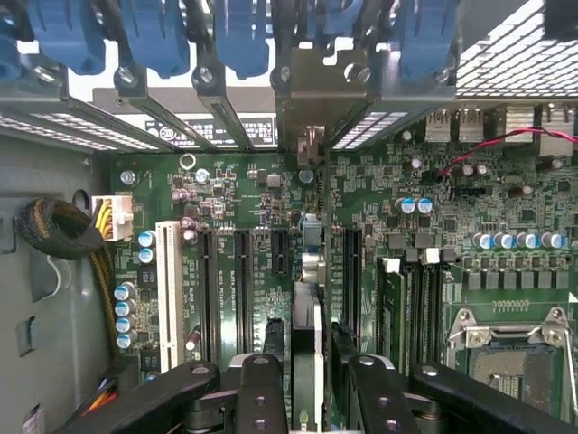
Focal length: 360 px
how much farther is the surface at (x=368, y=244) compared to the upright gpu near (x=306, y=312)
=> Around 7.0 centimetres
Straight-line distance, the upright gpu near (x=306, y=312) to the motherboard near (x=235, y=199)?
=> Around 9.1 centimetres
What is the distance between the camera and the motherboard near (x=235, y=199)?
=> Around 20.2 centimetres
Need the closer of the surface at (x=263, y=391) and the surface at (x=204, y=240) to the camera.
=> The surface at (x=263, y=391)
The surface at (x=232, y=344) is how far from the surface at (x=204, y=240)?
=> Around 6.4 centimetres
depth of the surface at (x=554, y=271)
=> Around 20.3 centimetres
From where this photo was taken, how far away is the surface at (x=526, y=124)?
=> Around 17.4 centimetres
